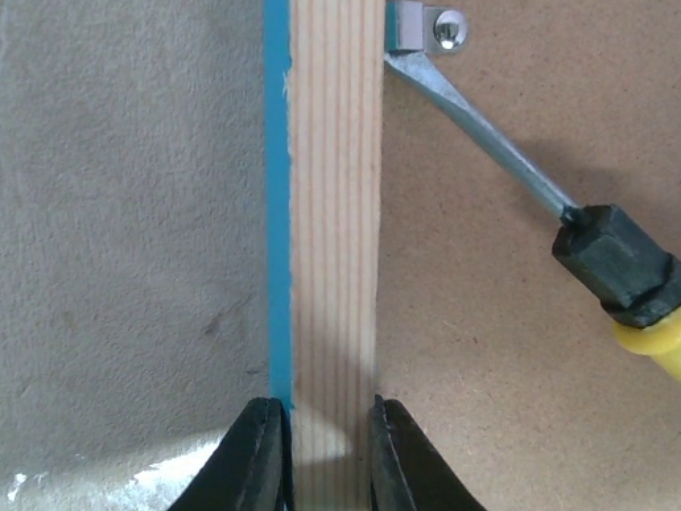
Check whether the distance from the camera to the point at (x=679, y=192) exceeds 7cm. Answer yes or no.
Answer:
yes
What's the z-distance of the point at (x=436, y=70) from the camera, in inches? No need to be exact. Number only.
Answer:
4
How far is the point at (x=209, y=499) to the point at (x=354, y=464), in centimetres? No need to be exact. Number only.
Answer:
3
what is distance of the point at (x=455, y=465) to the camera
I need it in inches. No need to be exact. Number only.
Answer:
5
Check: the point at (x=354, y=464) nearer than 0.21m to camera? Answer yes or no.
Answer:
yes
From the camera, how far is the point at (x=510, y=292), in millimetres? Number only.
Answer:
110
